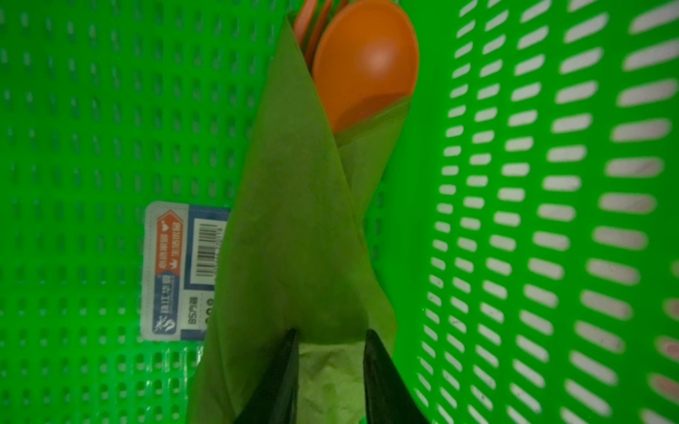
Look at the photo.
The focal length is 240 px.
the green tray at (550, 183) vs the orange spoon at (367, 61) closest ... green tray
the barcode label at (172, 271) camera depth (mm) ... 97
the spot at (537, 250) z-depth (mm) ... 68
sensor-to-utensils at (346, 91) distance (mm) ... 94
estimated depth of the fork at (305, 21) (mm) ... 89
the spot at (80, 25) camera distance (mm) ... 83
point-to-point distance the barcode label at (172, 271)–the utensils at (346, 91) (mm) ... 97
